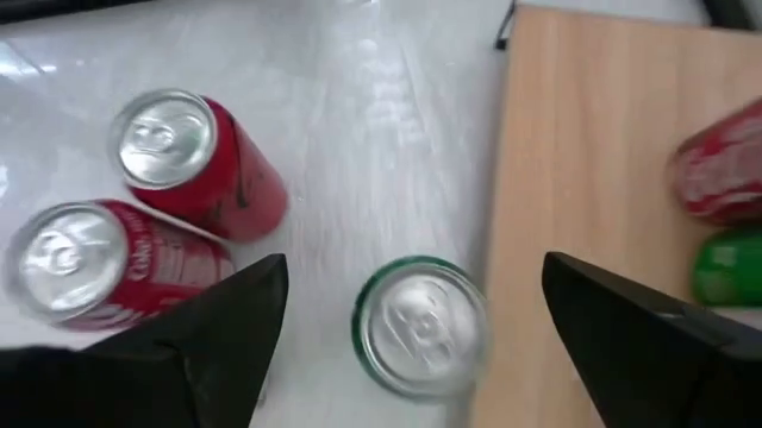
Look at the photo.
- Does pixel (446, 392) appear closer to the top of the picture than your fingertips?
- No.
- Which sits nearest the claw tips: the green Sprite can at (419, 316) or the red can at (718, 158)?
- Closest is the green Sprite can.
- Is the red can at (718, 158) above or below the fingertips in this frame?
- In the frame, the red can at (718, 158) is above the fingertips.
